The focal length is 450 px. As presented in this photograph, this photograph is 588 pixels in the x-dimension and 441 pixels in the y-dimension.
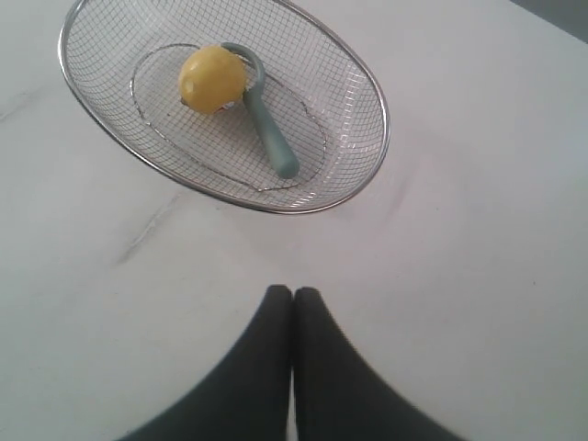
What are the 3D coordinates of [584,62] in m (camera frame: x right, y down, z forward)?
(0.364, -0.172, 0.569)

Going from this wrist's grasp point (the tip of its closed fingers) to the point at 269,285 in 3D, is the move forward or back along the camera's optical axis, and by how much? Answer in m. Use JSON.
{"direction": "forward", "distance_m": 0.290}

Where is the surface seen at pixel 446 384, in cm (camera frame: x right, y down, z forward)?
(13.6, 16.2, 40.2)

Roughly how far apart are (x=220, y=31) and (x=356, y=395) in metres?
0.464

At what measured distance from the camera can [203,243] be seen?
1.365 ft

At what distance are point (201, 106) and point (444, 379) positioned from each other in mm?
329

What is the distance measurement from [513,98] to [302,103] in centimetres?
25.1

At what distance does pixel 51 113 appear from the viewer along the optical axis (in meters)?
0.441

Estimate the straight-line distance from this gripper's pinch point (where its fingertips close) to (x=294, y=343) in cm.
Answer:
2.6

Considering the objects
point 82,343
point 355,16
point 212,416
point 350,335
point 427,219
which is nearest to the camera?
point 212,416

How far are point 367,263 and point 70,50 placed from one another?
32.8 centimetres

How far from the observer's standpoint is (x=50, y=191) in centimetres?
41.2

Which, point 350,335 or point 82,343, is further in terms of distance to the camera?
point 350,335

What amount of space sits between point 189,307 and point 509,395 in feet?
0.963

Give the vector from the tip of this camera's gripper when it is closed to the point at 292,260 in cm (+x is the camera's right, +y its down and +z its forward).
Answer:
(0.0, 2.4, 30.3)

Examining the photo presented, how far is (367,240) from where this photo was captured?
44.2 centimetres

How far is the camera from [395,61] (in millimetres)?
528

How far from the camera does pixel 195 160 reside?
438 mm

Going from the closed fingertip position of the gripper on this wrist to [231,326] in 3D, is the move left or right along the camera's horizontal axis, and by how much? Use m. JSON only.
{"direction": "left", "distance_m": 0.053}

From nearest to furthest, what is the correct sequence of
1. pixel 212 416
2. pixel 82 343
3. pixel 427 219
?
1. pixel 212 416
2. pixel 82 343
3. pixel 427 219

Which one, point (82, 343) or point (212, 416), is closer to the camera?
point (212, 416)

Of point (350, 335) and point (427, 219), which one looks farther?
point (427, 219)

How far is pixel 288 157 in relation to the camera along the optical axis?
425 millimetres

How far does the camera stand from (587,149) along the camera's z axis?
0.520 metres

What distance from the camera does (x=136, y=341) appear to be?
37.7 centimetres

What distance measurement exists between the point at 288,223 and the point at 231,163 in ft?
0.269

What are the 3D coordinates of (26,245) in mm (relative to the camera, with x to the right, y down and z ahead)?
(-229, 39, 392)
